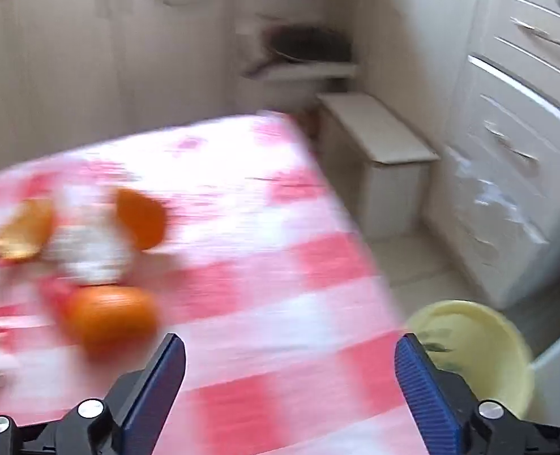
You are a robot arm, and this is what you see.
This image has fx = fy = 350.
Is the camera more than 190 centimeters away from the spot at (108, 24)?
no
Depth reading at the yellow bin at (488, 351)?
Somewhere near 46.5 centimeters.
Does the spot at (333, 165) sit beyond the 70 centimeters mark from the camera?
yes
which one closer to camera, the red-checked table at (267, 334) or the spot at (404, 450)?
The spot at (404, 450) is closest.
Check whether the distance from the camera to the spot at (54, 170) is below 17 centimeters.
no
